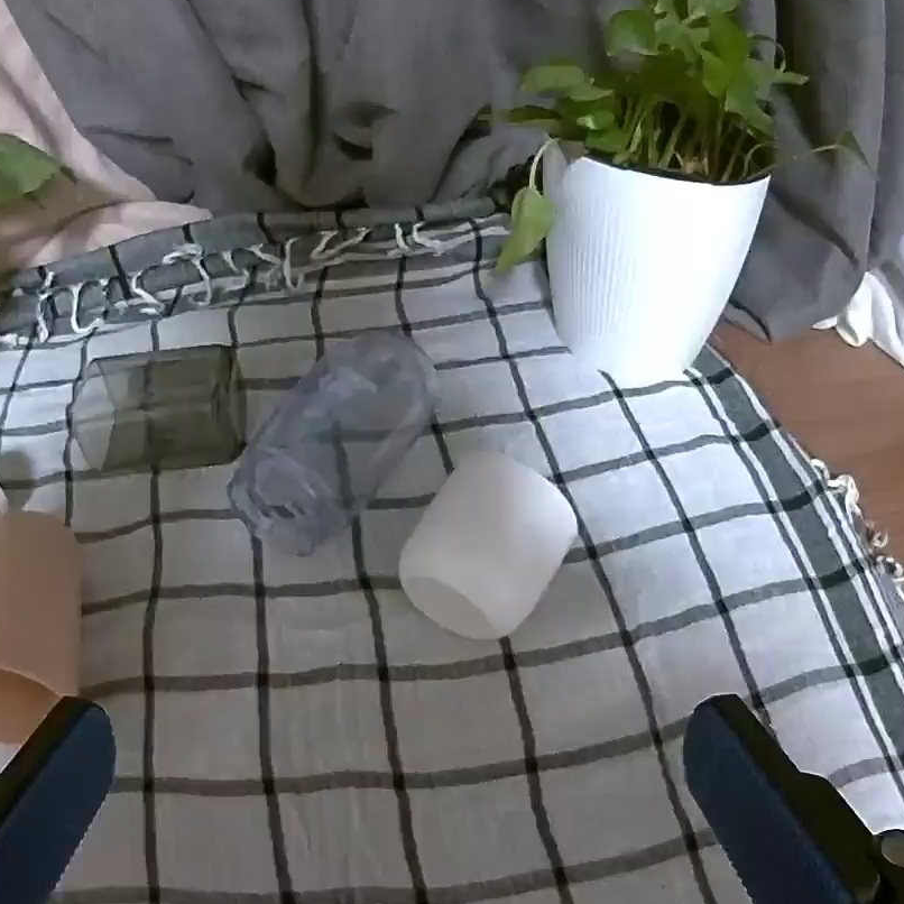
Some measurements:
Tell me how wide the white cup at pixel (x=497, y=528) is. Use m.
0.063 metres

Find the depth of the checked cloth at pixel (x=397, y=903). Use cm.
24.7 centimetres

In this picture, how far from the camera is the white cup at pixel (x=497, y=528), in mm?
293 millimetres

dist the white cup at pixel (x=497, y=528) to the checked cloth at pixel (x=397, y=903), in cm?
16.4 centimetres

